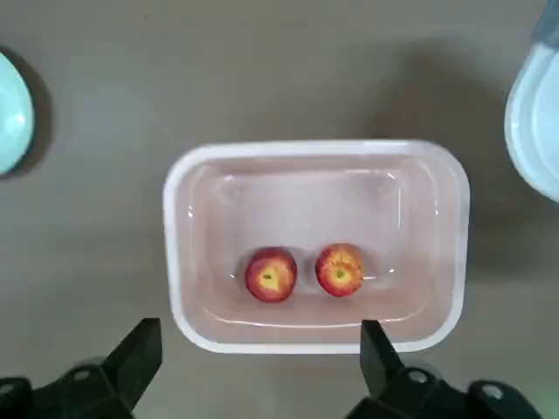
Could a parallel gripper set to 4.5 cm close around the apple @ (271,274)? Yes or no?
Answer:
No.
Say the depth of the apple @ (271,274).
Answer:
45.5 cm.
